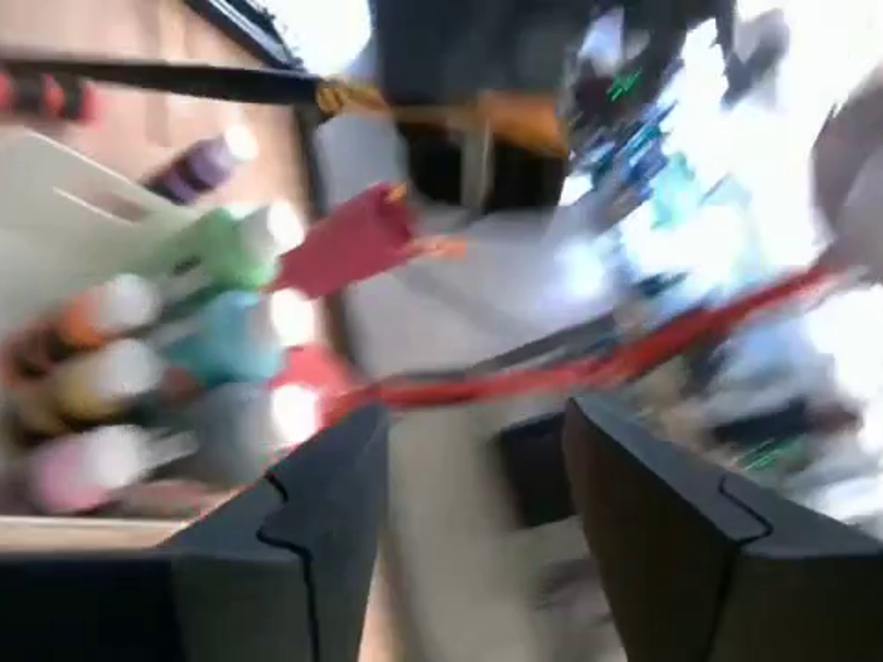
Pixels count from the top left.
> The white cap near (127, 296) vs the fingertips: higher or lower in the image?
higher
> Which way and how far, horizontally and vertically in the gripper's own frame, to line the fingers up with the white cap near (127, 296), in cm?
left: 16.1 centimeters / down: 3.5 centimeters
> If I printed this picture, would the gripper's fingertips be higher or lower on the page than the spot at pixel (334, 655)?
higher
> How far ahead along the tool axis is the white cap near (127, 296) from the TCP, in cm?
18.4 centimeters
